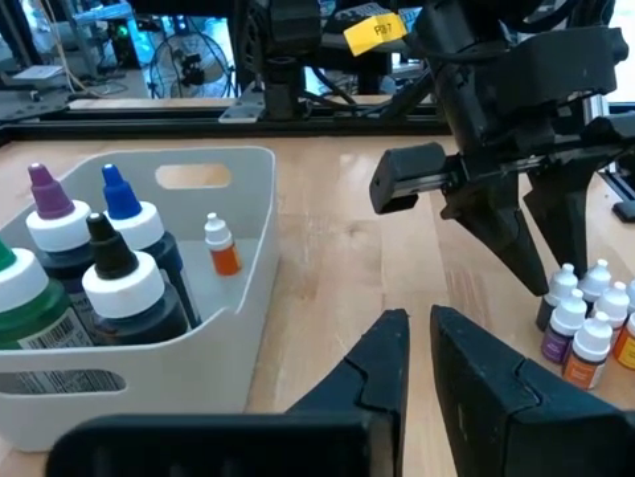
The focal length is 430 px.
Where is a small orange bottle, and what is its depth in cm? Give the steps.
Pixel: (217, 232)
Edge pixels: (210, 213), (231, 274)
Size in pixels = √((231 − 210)² + (274 − 213)²) = 65 px
Real size ≈ 4.8 cm
Distance from the camera = focal length × real size ÷ size in pixels = 430 × 4.8 ÷ 65 = 31.8 cm
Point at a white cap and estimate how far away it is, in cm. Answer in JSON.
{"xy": [126, 296], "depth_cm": 16.9}
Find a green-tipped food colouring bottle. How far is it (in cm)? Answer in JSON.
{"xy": [23, 318], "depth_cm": 17.9}
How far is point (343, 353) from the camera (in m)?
0.261
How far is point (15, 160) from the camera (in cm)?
49.9
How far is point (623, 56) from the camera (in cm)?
22.8
